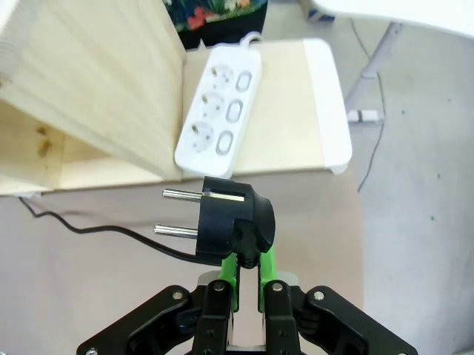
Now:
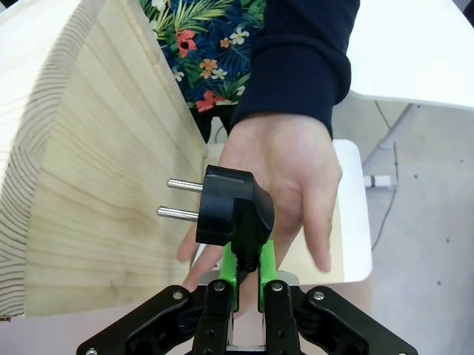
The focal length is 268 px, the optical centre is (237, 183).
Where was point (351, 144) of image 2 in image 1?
[324, 45]
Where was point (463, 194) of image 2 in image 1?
[452, 133]
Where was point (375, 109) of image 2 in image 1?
[360, 48]
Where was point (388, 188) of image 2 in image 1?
[375, 123]
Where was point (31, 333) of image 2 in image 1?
[26, 271]
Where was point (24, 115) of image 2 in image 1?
out of view
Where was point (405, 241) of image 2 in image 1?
[396, 175]
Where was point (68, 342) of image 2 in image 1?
[61, 271]
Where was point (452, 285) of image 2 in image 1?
[446, 223]
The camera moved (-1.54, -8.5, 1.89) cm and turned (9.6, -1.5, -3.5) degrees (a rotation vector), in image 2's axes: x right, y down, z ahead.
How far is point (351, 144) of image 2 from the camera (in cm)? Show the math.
Same point in image 1: (324, 45)
Lens distortion: too large to triangulate
Depth by eye ≈ 36.2 cm
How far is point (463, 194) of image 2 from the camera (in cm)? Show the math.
Same point in image 1: (452, 133)
Lens distortion: too large to triangulate
Depth by eye ≈ 117.7 cm
